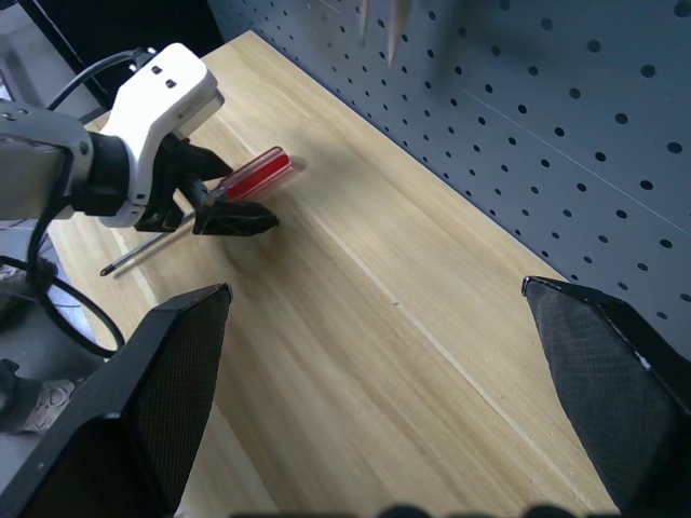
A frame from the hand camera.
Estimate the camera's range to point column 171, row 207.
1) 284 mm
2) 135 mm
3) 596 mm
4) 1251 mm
1) 284 mm
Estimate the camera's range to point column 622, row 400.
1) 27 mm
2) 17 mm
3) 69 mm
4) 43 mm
3) 69 mm
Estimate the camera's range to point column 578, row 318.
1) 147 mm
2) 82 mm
2) 82 mm
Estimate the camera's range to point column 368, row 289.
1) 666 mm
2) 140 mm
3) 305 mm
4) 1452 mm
3) 305 mm
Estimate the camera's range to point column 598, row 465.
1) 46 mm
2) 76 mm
2) 76 mm
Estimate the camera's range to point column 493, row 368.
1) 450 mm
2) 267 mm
2) 267 mm
